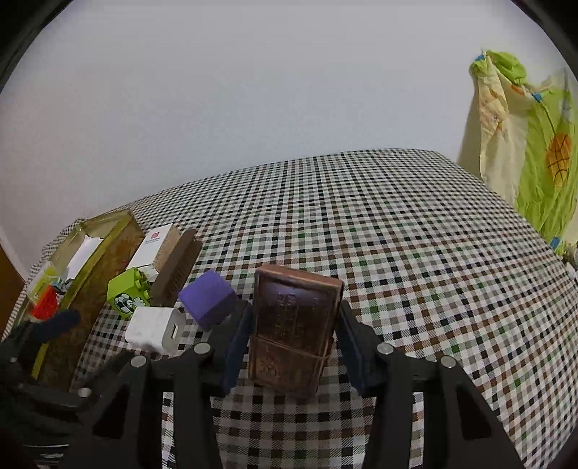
[INFO] the surface at (272, 285) z-depth: 4 inches
[INFO] distance between the surface at (272, 285) and the surface at (210, 86): 16 inches
[INFO] the surface at (354, 200) ↔ the surface at (191, 73) distance: 14 inches
